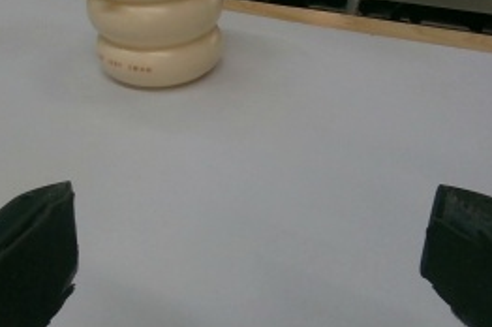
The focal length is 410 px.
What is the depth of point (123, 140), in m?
0.267
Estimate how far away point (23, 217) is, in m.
0.073
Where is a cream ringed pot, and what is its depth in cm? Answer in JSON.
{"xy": [156, 17], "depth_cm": 27.5}
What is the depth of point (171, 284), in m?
0.184
